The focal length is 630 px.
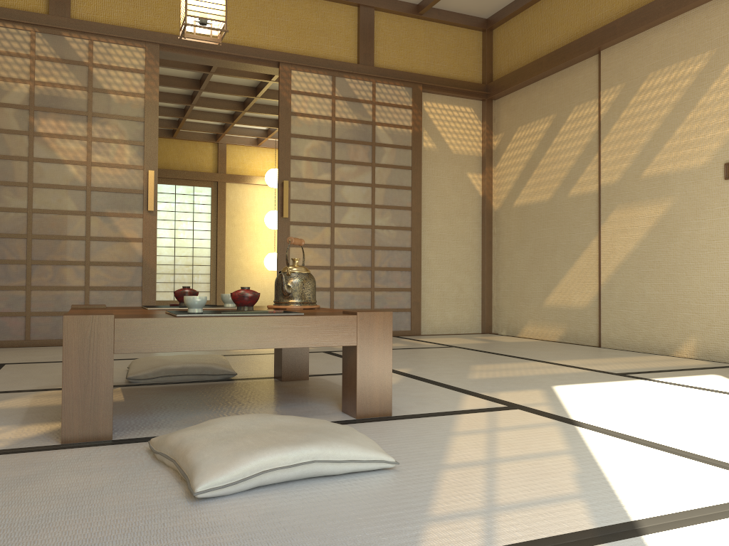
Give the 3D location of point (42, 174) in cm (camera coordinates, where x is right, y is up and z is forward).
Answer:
(-227, 69, 444)

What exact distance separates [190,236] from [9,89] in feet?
21.0

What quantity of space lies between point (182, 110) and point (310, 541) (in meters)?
9.06

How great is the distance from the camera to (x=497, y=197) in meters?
5.97

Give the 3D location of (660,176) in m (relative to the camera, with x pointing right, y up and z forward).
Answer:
(1.99, 0.65, 4.25)

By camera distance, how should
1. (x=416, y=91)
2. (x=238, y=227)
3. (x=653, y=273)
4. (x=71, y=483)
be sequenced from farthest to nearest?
1. (x=238, y=227)
2. (x=416, y=91)
3. (x=653, y=273)
4. (x=71, y=483)

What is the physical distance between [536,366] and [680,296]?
51.9 inches

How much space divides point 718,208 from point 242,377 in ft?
9.85

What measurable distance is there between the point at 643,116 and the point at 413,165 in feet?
6.40

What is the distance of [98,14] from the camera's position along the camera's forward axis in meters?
4.70

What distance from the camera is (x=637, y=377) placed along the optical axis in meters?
3.05

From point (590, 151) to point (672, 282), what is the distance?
4.16 feet

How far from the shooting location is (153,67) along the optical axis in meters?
4.74

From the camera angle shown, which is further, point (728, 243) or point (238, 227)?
point (238, 227)

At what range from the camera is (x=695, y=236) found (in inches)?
157

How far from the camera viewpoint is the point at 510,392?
8.52 feet

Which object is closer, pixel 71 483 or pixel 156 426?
pixel 71 483

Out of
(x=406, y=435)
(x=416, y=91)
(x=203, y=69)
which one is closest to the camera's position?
(x=406, y=435)

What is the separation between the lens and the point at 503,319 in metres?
5.86

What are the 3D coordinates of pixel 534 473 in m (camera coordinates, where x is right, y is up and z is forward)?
(0.40, -0.47, 1.47)

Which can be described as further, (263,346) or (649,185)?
(649,185)

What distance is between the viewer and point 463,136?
5960 millimetres

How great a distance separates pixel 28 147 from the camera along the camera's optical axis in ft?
14.5
